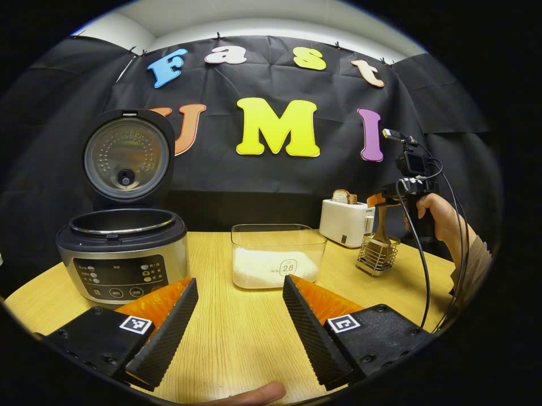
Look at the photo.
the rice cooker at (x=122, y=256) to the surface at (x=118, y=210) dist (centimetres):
19.8
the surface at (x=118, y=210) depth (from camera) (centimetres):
26.0
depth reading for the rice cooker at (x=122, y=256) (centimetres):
13.4
